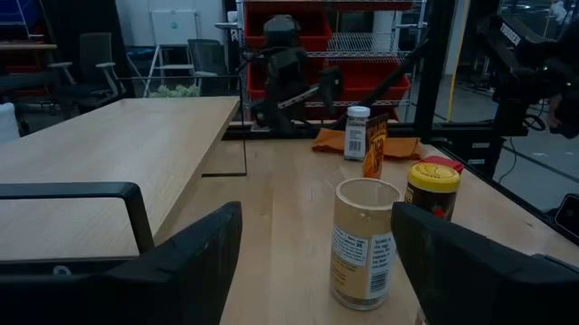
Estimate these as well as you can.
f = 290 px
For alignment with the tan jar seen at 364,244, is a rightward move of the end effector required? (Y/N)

Y

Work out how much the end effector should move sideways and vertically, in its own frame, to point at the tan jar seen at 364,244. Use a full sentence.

Move the gripper 0.05 metres to the right and 0.09 metres down.

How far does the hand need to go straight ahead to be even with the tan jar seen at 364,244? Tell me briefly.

About 0.11 metres, forward only.

